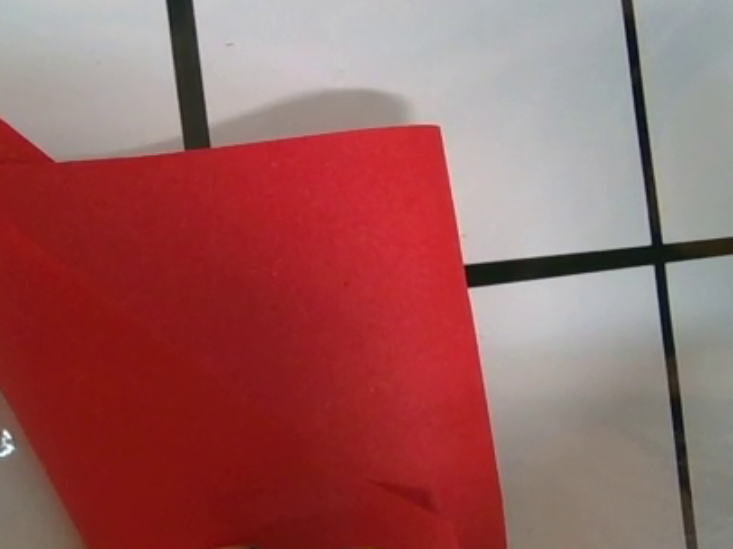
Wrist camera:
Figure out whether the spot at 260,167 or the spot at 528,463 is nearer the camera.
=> the spot at 260,167
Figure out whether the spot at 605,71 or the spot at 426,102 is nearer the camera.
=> the spot at 426,102
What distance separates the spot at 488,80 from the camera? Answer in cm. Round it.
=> around 13 centimetres
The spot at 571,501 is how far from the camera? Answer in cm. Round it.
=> around 13 centimetres
